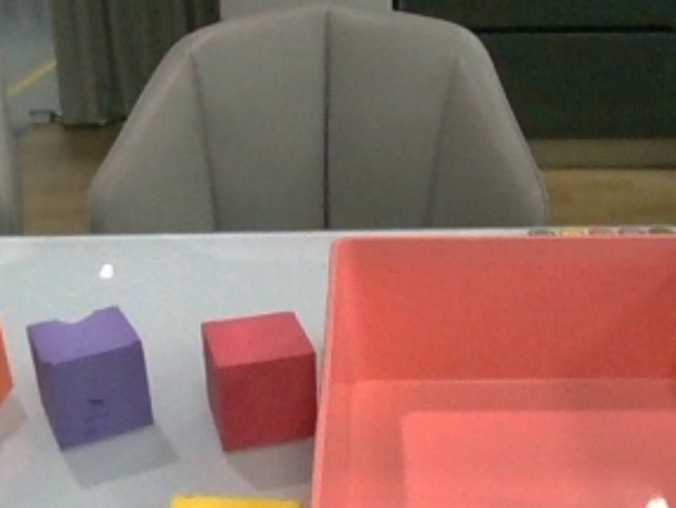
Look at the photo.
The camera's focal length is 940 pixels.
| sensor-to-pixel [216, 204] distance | 108 centimeters |
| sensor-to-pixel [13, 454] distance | 57 centimeters |
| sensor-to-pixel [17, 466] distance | 56 centimeters |
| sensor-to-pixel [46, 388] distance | 56 centimeters |
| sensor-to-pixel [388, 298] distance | 61 centimeters |
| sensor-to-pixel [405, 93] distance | 106 centimeters |
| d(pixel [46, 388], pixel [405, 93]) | 61 centimeters |
